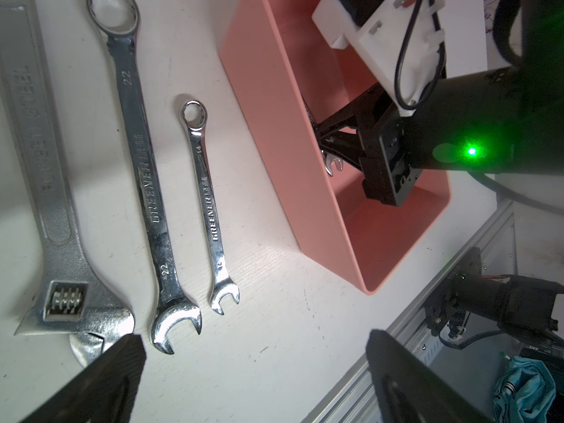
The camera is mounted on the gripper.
Operator: How far is pixel [180, 314] from pixel [469, 245], in inches? A rough figure will do. Don't use digits.
Robot: twenty-two inches
Operator: How far into the scene is pixel [106, 378], counting from the camera, in inches? A rough figure will do. Don't use digits.
Robot: three inches
Operator: Tell me the distance from the viewpoint to pixel [118, 84]. Use inches. A rough figure will do. Don't use digits.
Robot: six inches
Operator: Is pixel [307, 242] further back in the scene than pixel [180, 314]? (Y/N)
Robot: Y
Operator: Depth reading at pixel [22, 321], in inches? A rough figure will do. Don't use digits.
Robot: five inches
Operator: Let me know the depth of pixel [469, 245]. Use inches. A rough figure will do. Don't use digits.
Robot: twenty inches
Operator: How far back from the lens is pixel [175, 332], in inches? A rough figure will do. Don't use digits.
Robot: eight inches
